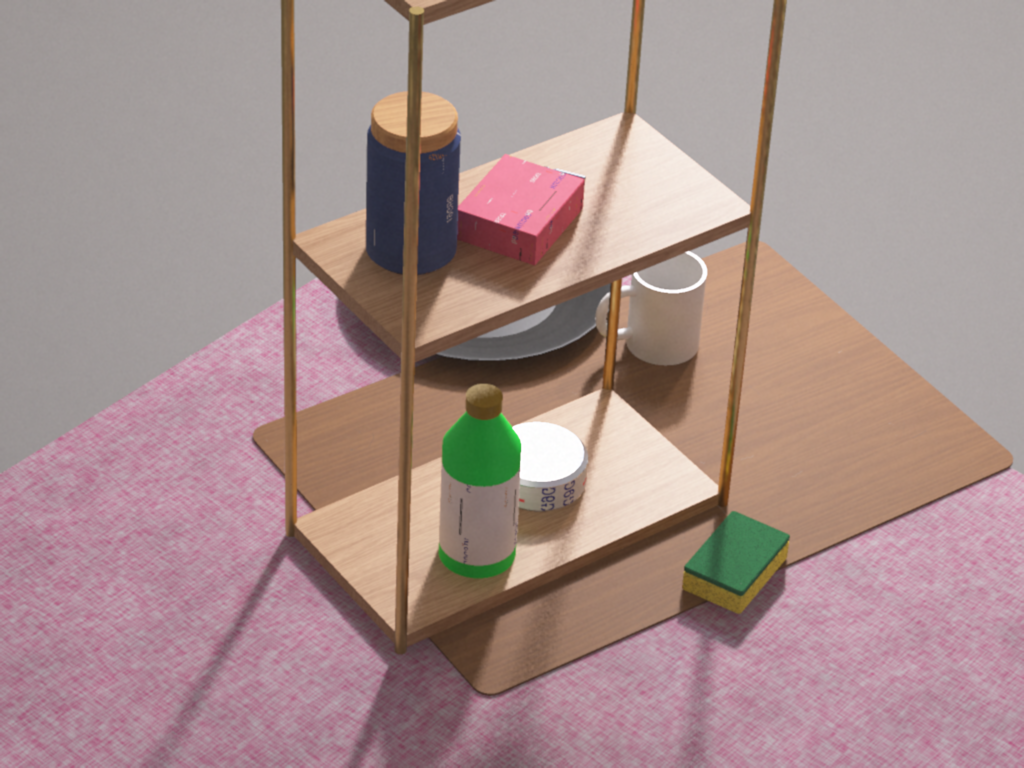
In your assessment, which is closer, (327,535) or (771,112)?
(771,112)

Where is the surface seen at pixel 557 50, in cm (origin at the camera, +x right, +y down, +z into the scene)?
(6.6, -48.4, 434.5)

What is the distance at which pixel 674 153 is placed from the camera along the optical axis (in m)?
2.468

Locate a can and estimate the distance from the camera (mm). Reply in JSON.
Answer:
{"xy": [550, 467], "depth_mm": 2563}

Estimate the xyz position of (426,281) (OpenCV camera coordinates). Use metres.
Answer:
(-0.066, -0.079, 2.321)

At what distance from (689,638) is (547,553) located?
0.144 m

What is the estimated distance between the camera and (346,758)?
92.99 inches

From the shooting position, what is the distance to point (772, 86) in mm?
2329

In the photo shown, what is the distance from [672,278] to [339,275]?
53.1 centimetres

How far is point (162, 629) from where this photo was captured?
246.5 cm

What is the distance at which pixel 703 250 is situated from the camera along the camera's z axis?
13.075 ft

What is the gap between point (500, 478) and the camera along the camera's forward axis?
243.8 cm

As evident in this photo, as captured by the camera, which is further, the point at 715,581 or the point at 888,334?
the point at 888,334

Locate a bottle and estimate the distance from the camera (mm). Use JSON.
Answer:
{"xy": [480, 488], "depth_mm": 2440}

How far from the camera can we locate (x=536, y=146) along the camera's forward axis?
2.468 metres

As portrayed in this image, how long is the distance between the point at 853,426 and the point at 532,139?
154.2 cm

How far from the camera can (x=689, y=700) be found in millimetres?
2427

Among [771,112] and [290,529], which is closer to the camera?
[771,112]

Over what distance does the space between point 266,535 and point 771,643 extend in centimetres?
44.0
